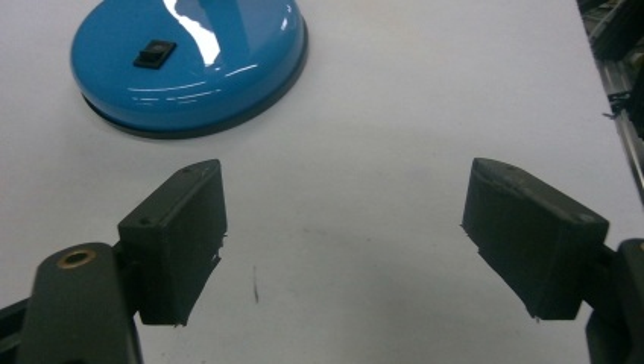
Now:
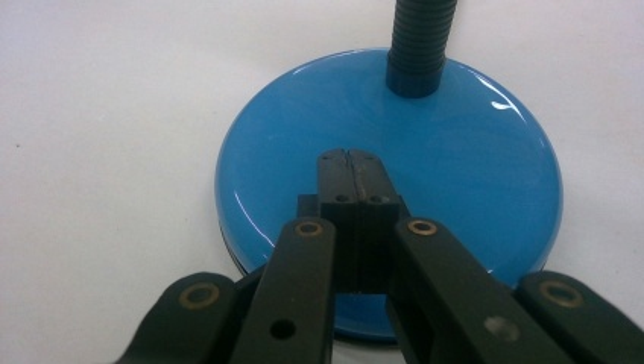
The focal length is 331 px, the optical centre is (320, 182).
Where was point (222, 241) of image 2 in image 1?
[87, 106]
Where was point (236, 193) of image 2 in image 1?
[82, 61]
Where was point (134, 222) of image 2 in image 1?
[16, 108]
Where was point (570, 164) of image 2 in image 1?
[330, 26]
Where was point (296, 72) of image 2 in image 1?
out of view
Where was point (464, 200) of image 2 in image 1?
[233, 39]
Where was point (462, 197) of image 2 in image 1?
[232, 38]
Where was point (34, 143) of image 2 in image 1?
out of view
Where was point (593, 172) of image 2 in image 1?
[343, 28]
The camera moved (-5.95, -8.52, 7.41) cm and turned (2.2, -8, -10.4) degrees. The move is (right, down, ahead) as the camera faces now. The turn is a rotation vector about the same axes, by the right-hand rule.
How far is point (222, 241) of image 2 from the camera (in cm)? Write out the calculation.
In image 1: (87, 106)
Lens distortion: small
Corrected for the turn = (87, 106) rotated by (-2.2, 8, 10.4) degrees = (166, 91)
Shift in y = 91 - 241 = -150 px
Pixels from centre = 91 - 182 = -91 px
Depth = (focal length × move down - pixels from centre × move ahead) / shift = (331 × (-8.52) - (-91) × 7.41) / (-150) = (-2820.12 - (-674.31)) / (-150) = -2145.81 / (-150) = 14.3 cm
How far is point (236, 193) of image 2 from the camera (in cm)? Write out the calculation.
In image 1: (82, 61)
Lens distortion: small
Corrected for the turn = (82, 61) rotated by (-2.2, 8, 10.4) degrees = (170, 51)
Shift in y = 51 - 193 = -142 px
Pixels from centre = 51 - 182 = -131 px
Depth = (focal length × move down - pixels from centre × move ahead) / shift = (331 × (-8.52) - (-131) × 7.41) / (-142) = (-2820.12 - (-970.71)) / (-142) = -1849.41 / (-142) = 13.0 cm
